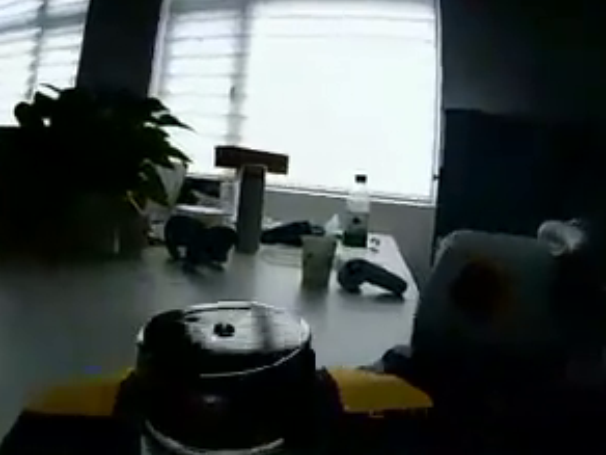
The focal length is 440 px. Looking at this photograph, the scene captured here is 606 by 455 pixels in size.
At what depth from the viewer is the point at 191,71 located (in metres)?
2.474

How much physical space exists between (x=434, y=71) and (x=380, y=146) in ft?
1.685

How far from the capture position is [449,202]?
1911 millimetres

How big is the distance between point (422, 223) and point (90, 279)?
1.813 meters

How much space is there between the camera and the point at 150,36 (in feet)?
8.100

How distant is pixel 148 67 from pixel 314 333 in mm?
2451

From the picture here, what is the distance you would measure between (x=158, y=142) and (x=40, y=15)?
2976 millimetres

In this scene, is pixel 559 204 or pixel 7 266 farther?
pixel 559 204

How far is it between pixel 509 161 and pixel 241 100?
1.496 meters

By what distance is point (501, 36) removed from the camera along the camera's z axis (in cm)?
206.0

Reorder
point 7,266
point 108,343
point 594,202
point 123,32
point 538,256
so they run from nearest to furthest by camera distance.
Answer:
point 538,256
point 108,343
point 7,266
point 594,202
point 123,32

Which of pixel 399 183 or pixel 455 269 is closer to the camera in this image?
pixel 455 269

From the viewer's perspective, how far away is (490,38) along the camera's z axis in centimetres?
207.6

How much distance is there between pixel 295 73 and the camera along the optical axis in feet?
7.693

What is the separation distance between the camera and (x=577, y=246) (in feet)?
0.523

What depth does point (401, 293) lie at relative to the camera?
2.534 ft

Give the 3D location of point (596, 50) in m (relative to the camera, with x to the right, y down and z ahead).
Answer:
(1.710, -0.906, 1.909)

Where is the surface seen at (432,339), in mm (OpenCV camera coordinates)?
(60, 52, 191)

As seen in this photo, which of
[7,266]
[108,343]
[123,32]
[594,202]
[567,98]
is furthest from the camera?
[123,32]

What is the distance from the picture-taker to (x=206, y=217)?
1078 mm

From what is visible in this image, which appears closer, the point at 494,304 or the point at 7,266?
the point at 494,304

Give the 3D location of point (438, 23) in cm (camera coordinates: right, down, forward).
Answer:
(78.4, -107.9, 213.4)

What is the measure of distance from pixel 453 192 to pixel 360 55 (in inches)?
36.92
